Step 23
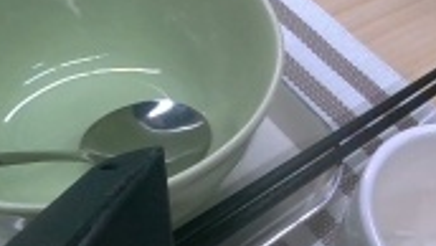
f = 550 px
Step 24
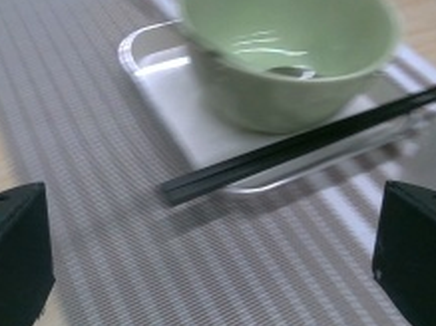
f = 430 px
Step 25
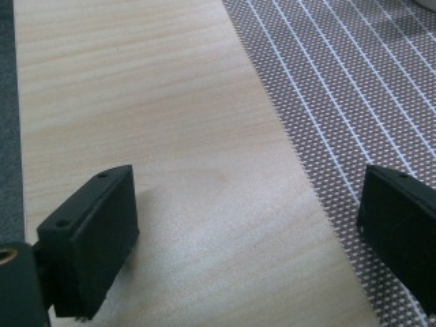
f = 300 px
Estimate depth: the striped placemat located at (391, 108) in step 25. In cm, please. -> The depth is 12.3 centimetres.
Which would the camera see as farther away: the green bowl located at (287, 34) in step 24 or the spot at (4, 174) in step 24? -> The green bowl located at (287, 34) in step 24 is the farther one.
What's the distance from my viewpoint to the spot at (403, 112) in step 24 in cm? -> It's about 27.6 centimetres away.
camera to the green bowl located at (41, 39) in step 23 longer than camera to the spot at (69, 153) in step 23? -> yes
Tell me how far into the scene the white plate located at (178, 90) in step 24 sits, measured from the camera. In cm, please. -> 28.9 centimetres.
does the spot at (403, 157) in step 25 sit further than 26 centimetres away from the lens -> no
